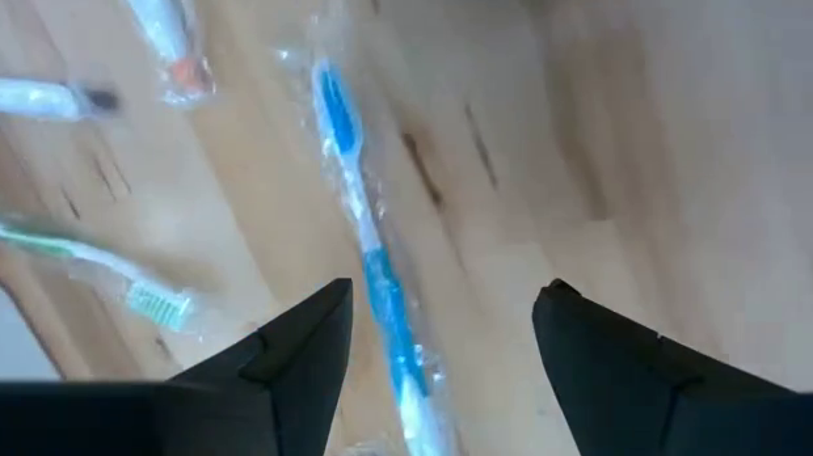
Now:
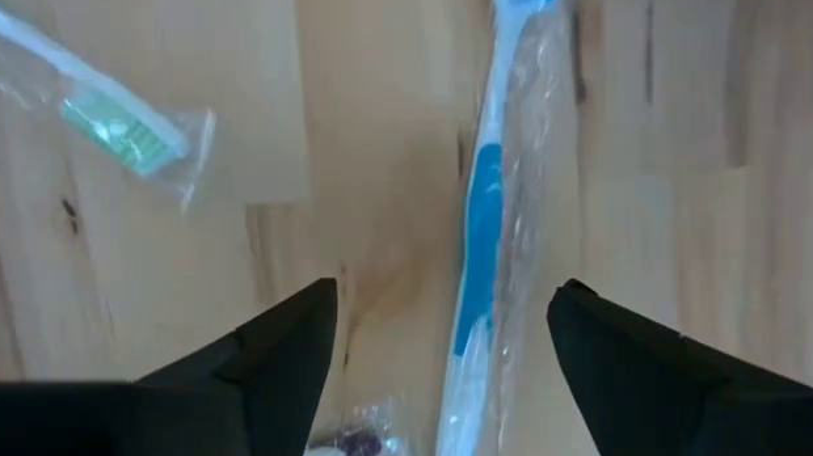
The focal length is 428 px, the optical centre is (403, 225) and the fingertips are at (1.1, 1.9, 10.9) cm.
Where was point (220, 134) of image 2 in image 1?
[206, 294]
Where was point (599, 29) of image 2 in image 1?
[431, 142]
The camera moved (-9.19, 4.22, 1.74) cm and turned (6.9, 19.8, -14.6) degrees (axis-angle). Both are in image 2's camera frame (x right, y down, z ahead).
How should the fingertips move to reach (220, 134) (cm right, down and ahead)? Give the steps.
In image 1: (206, 294)
Lens distortion: small
Without the rotation = (206, 294) rotated by (-6.9, -19.8, 14.6) degrees = (-49, 284)
Disparity in x = -49 - 220 = -269 px
Pixels from centre = -49 - 403 = -452 px
Depth = (focal length * move right - pixels from centre * move ahead) / disparity = (428 * (-9.19) - (-452) * 1.74) / (-269) = (-3933.32 - (-786.48)) / (-269) = -3146.84 / (-269) = 11.7 cm
Right of the camera = (x - centre x) * depth / focal length = (220 - 403) * 11.7 / 428 = -5.0 cm
Down from the camera = (y - centre y) * depth / focal length = (134 - 225) * 11.7 / 428 = -2.5 cm
Offset = (right, down, depth) - fingertips = (-5.0, -2.5, 11.7) - (1.1, 1.9, 10.9) = (-6.1, -4.4, 0.8) cm
Between the fingers? no
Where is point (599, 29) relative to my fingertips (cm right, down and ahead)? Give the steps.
In image 1: (431, 142)
Lens distortion: small
Without the rotation = (431, 142) rotated by (-6.9, -19.8, 14.6) degrees = (296, 183)
Disparity in x = 296 - 599 = -303 px
Pixels from centre = 296 - 403 = -107 px
Depth = (focal length * move right - pixels from centre * move ahead) / disparity = (428 * (-9.19) - (-107) * 1.74) / (-303) = (-3933.32 - (-186.18)) / (-303) = -3747.14 / (-303) = 12.4 cm
Right of the camera = (x - centre x) * depth / focal length = (599 - 403) * 12.4 / 428 = 5.7 cm
Down from the camera = (y - centre y) * depth / focal length = (29 - 225) * 12.4 / 428 = -5.7 cm
Offset = (right, down, depth) - fingertips = (5.7, -5.7, 12.4) - (1.1, 1.9, 10.9) = (4.6, -7.6, 1.5) cm
Between the fingers? no
